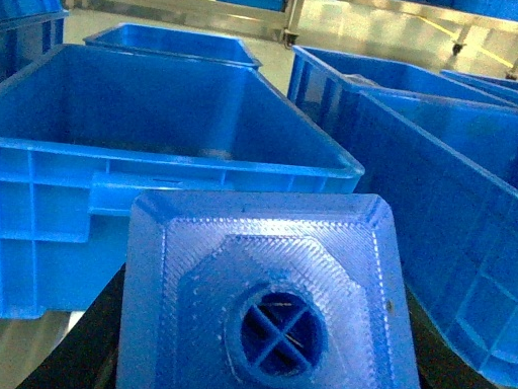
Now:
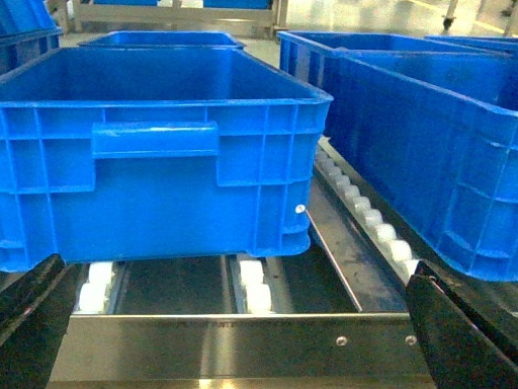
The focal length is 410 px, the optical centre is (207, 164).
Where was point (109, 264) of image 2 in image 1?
hidden
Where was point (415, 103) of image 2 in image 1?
[441, 170]
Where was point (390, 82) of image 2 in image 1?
[414, 138]
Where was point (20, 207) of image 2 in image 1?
[0, 251]
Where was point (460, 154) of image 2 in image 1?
[488, 243]
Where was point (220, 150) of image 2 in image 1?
hidden
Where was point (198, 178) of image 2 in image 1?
hidden
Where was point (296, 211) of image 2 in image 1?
hidden
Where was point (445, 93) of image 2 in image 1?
[480, 172]
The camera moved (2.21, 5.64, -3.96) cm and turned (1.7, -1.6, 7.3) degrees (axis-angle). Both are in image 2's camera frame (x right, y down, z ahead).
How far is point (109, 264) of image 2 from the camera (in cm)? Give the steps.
Match in image 1: hidden, so can't triangulate
Depth by eye ~ 39.1 cm
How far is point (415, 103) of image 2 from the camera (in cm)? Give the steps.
Match in image 1: (441, 170)
Lens distortion: small
Without the rotation = (441, 170) rotated by (-1.7, 1.6, -7.3) degrees = (456, 151)
Shift in y = 151 - 103 = 48 px
Pixels from centre = 151 - 164 = -13 px
Depth = (focal length * move down - pixels from centre * move ahead) / shift = (410 * 5.64 - (-13) * (-3.96)) / 48 = (2312.4 - 51.48) / 48 = 2260.92 / 48 = 47.1 cm
